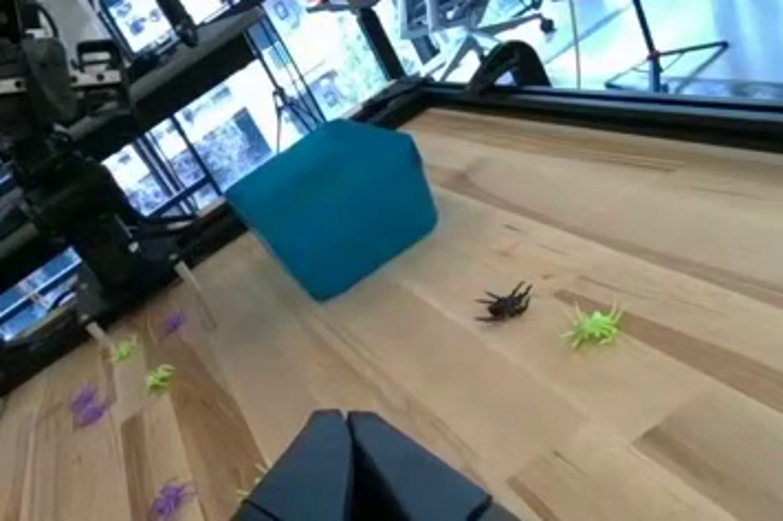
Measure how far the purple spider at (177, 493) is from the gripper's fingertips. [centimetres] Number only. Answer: 33.4
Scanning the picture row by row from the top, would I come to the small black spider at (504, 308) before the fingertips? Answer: yes
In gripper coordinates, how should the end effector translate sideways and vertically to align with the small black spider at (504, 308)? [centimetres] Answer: right 10.8; down 7.8
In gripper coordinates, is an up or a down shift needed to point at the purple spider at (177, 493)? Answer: down
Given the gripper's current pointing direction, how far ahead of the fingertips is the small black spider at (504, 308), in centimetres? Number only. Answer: 27.5
